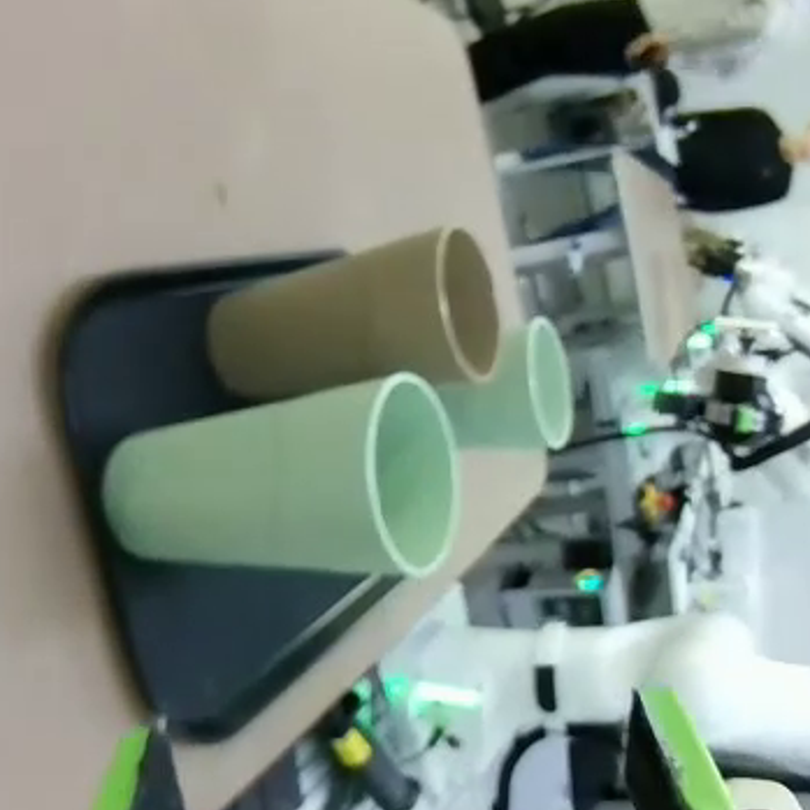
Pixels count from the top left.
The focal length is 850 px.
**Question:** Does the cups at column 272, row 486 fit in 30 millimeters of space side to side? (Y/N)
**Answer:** N.

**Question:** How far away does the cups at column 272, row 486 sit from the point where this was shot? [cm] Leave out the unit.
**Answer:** 35.3

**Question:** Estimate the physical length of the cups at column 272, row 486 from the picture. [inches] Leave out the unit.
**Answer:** 6.8

